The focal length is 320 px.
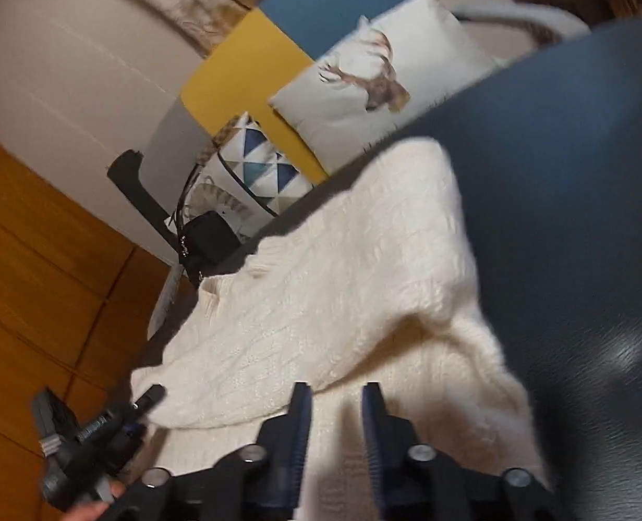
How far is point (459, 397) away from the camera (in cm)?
11.0

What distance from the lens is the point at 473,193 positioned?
0.623 feet

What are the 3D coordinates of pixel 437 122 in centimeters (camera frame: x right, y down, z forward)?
(11.3, -14.2, 28.7)

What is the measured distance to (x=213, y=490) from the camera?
57 millimetres

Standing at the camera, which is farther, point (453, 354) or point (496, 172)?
point (496, 172)

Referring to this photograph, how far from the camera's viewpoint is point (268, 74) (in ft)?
2.526

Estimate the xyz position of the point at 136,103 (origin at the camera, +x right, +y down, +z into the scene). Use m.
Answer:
(-0.730, -0.651, 1.023)

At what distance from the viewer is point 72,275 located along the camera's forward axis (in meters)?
1.145

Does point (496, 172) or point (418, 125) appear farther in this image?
point (418, 125)

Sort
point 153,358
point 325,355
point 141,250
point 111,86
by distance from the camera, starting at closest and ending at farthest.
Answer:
point 325,355, point 153,358, point 111,86, point 141,250

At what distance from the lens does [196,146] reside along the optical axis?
0.922 metres

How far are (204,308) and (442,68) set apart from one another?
2.197 feet

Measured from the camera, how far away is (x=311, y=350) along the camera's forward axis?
19.2 cm

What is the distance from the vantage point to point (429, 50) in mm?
574

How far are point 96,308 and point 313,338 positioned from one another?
141.3cm

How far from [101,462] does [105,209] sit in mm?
1483

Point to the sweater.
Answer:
(332, 297)

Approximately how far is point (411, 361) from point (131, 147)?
143.0 centimetres
